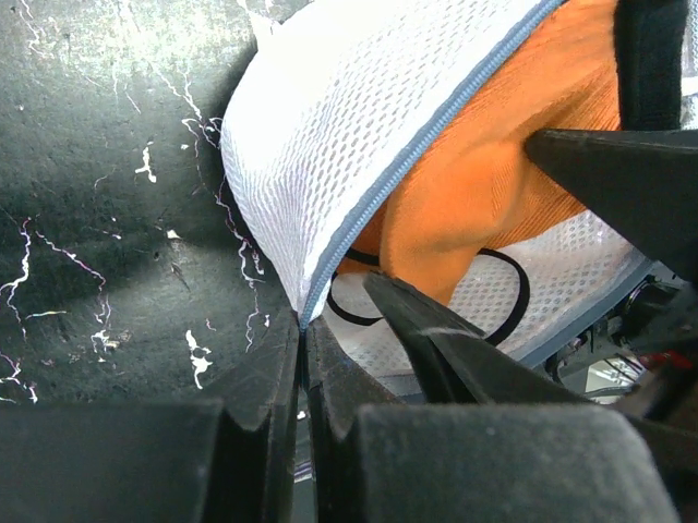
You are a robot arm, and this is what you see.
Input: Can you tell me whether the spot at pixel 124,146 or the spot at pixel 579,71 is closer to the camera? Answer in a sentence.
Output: Checking the spot at pixel 124,146 against the spot at pixel 579,71, the one with less depth is the spot at pixel 579,71.
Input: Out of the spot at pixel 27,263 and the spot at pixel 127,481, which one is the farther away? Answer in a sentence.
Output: Of the spot at pixel 27,263 and the spot at pixel 127,481, the one with the larger depth is the spot at pixel 27,263.
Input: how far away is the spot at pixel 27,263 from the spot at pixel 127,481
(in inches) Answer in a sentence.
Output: The distance separating the spot at pixel 127,481 and the spot at pixel 27,263 is roughly 8.3 inches.
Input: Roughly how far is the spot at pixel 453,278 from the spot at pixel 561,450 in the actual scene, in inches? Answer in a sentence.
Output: The vector from the spot at pixel 453,278 to the spot at pixel 561,450 has a length of 7.1 inches.
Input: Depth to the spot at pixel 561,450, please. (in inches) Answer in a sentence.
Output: The range from the camera to the spot at pixel 561,450 is 1.3 inches.
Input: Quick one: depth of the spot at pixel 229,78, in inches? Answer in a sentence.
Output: From where the picture was taken, the spot at pixel 229,78 is about 8.8 inches away.
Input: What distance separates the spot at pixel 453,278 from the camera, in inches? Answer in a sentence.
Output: From the viewpoint of this photo, the spot at pixel 453,278 is 8.3 inches away.
